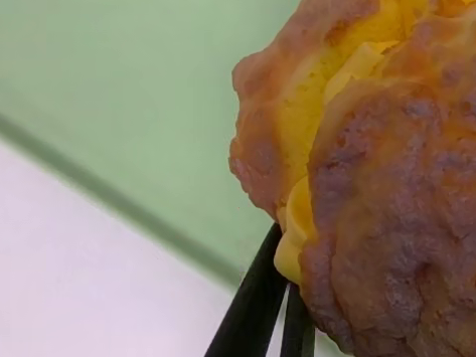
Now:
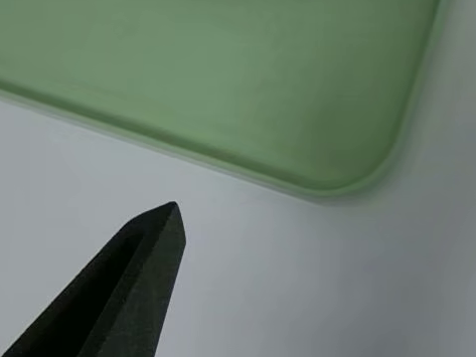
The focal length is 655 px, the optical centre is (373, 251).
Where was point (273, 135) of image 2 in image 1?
hidden
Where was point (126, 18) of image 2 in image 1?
[215, 129]
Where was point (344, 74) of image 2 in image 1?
hidden
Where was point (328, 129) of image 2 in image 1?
hidden
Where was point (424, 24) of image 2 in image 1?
out of view
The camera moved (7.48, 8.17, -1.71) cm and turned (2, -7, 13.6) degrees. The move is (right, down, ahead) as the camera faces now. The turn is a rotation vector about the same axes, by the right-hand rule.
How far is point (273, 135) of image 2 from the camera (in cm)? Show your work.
Match in image 1: hidden, so can't triangulate
Estimated depth ≈ 29.4 cm
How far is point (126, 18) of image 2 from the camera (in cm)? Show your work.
Match in image 1: (215, 129)
Lens distortion: small
With the camera's turn undone = (215, 129) rotated by (-2, 7, -13.6) degrees = (277, 185)
Parallax in y = 185 - 18 = 167 px
Pixels from centre = 185 - 251 = -66 px
Depth = (focal length * move down - pixels from centre * move ahead) / parallax = (655 * 8.17 - (-66) * (-1.71)) / 167 = (5351.35 - 112.86) / 167 = 5238.49 / 167 = 31.4 cm
